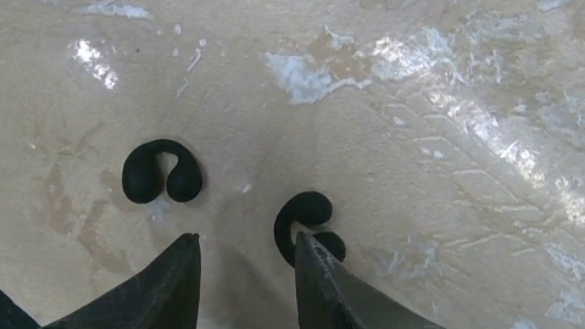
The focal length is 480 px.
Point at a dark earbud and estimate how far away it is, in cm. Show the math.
Location: (141, 176)
Opposite edges: (123, 172), (200, 169)
Apparent size = sqrt((200 - 123)^2 + (172 - 169)^2) = 77 px
True size ≈ 2.6 cm
Depth = focal length * true size / apparent size = 480 * 2.6 / 77 = 16.2 cm
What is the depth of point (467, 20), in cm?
14.6
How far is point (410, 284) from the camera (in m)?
0.161
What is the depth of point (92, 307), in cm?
8.7
